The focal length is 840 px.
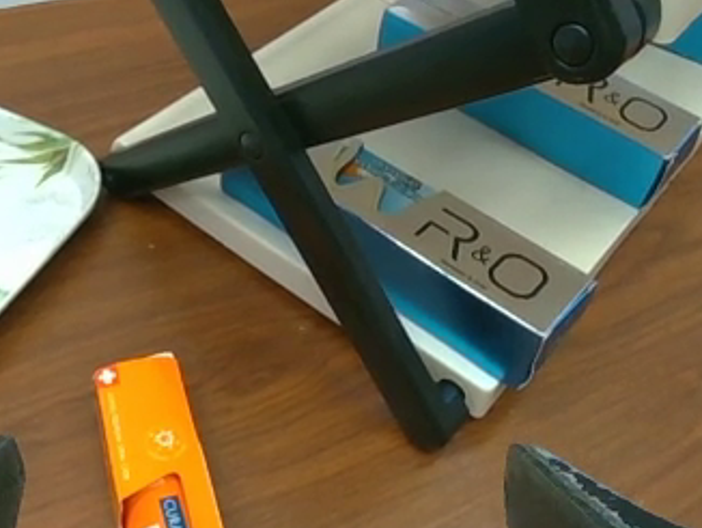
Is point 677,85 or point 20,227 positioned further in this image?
point 677,85

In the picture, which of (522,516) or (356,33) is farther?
(356,33)

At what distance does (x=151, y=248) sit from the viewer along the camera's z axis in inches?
17.55

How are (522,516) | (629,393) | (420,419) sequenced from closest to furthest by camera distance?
(522,516), (420,419), (629,393)

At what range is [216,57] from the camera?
12.71 inches

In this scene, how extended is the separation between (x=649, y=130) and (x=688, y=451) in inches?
6.67

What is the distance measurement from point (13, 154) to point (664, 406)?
376 mm

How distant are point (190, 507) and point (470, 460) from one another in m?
0.14

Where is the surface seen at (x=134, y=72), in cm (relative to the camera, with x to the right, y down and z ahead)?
(-13.9, -12.2, 53.9)

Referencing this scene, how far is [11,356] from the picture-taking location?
0.39 meters

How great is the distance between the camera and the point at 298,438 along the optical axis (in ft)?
1.25

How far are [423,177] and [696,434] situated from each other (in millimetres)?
194

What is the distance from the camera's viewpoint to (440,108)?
0.29 m

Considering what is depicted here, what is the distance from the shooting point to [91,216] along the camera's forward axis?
45.4cm

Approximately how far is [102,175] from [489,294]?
223mm

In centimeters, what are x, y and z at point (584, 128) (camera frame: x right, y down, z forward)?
(12.6, -7.3, 46.9)

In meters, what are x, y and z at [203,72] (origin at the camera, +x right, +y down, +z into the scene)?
(-0.058, -0.075, 0.332)

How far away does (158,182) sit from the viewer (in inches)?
16.92

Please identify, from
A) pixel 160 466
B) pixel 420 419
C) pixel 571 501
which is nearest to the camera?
pixel 571 501

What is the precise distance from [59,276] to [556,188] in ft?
0.90

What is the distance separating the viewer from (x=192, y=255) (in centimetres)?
44.6

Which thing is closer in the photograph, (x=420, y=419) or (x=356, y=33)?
(x=420, y=419)

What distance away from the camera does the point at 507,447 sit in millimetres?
396
